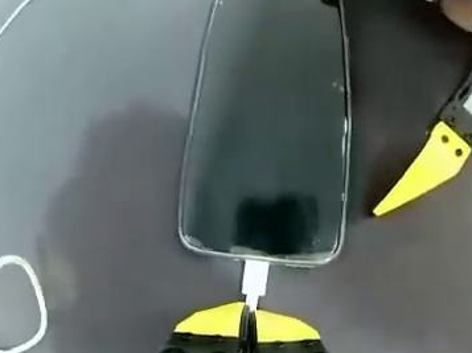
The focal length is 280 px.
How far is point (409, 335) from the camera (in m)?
0.110
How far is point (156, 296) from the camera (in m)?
0.127
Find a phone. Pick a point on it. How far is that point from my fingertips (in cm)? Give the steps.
Where the fingertips would meet: pixel (234, 288), depth ~ 12.4 cm
Phone: pixel (266, 163), depth ~ 12.9 cm
Ahead = object depth - fingertip depth = 12.9 - 12.4 = 0.5 cm
Right of the fingertips ~ 1.5 cm
Down from the fingertips ~ -5.8 cm
Total distance = sqrt(ahead**2 + right**2 + down**2) = sqrt(0.5**2 + 1.5**2 + (-5.8)**2) = 6.0 cm
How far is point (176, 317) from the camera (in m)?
0.125
